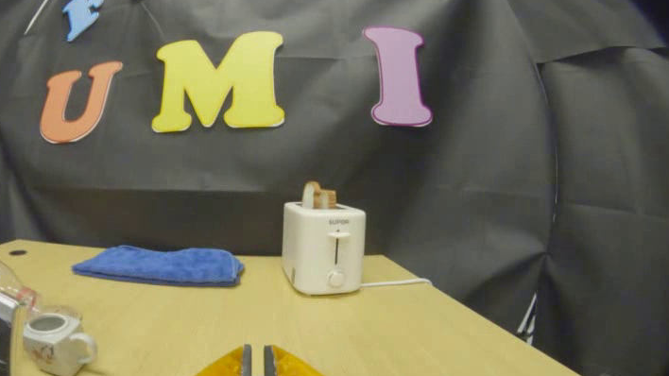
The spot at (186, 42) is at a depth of 28.0 inches.
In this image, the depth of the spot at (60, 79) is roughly 25.8 inches.
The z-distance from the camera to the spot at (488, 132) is 27.9 inches.
